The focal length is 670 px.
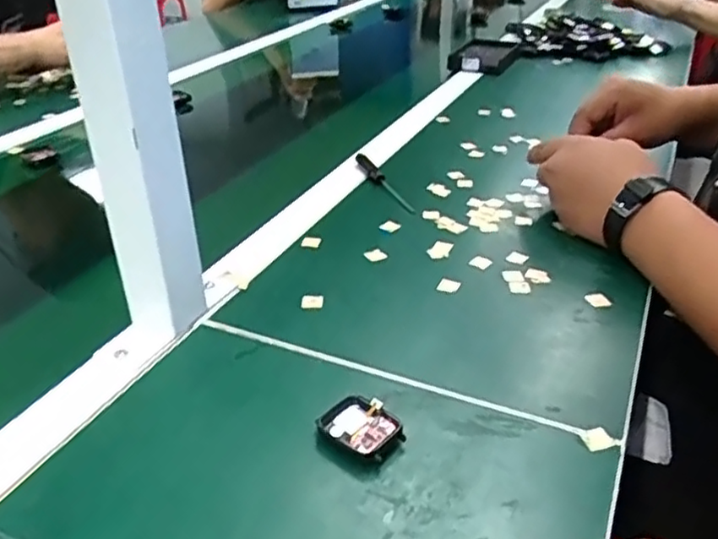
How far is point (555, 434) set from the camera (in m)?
0.394

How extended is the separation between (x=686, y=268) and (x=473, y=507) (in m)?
0.254

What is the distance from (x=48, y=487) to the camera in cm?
37.1

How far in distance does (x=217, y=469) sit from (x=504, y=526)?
0.159 meters

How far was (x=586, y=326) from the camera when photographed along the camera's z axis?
48.8 cm

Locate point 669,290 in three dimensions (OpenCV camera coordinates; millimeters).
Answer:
(230, 15, 496)

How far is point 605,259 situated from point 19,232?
3.623 feet

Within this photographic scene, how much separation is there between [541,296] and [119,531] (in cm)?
33.9

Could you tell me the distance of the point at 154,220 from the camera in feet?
1.404

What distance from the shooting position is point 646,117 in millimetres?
687

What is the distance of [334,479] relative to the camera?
0.365 m

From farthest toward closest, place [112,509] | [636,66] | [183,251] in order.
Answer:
[636,66] → [183,251] → [112,509]

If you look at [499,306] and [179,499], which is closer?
[179,499]

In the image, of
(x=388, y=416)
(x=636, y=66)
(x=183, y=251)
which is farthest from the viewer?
(x=636, y=66)

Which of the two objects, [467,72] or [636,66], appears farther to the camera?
[636,66]

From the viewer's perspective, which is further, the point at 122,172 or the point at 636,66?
the point at 636,66

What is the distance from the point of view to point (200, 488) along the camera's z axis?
1.205 ft

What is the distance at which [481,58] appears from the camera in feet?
3.529

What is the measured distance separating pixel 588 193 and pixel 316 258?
0.234m

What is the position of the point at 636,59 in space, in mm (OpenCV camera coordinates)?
(480, -363, 1158)

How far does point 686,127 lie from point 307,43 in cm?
104.2

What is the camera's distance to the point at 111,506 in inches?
14.11

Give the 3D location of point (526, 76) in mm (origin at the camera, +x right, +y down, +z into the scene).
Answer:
(266, -306, 1060)
